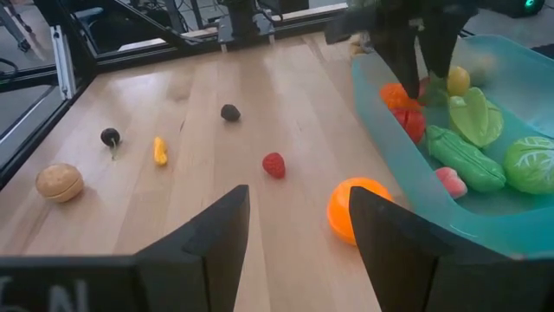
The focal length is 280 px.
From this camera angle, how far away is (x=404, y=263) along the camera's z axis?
70 millimetres

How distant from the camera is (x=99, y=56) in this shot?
633mm

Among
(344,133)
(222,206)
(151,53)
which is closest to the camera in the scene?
(222,206)

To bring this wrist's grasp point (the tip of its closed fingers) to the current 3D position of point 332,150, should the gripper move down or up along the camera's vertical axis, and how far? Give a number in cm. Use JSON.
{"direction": "up", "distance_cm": 2.2}

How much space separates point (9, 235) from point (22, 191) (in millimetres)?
76

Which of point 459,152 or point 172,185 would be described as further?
point 172,185

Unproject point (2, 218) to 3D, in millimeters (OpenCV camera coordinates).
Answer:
(-316, 76, 319)

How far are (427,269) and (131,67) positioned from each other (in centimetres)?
70.9

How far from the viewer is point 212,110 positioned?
17.30 inches

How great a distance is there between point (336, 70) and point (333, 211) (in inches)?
12.55

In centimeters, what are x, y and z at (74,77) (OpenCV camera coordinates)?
(-41.6, -15.5, 56.7)

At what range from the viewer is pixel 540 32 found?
2.474 metres

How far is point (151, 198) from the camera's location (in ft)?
1.021

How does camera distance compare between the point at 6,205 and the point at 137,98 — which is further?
the point at 137,98

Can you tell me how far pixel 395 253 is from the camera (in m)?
0.074

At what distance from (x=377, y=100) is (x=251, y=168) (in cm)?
15.6

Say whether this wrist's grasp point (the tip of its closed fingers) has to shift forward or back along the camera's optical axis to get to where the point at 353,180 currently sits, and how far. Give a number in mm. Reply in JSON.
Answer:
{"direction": "forward", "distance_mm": 126}

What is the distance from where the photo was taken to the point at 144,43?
68.2 centimetres

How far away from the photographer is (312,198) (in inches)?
11.11

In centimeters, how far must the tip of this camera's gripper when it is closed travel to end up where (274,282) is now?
14.2

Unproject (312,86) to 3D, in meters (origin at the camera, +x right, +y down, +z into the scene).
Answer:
(0.059, -0.109, 0.453)

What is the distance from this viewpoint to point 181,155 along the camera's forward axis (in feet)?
1.188

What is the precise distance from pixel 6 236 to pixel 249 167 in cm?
27.1

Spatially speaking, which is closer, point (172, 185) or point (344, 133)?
point (172, 185)

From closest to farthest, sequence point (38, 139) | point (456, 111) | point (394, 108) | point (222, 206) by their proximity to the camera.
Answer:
point (222, 206) < point (456, 111) < point (394, 108) < point (38, 139)

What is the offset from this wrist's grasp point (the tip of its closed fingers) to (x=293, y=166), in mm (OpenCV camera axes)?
(8, -3, 210)

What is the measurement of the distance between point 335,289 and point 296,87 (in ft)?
1.055
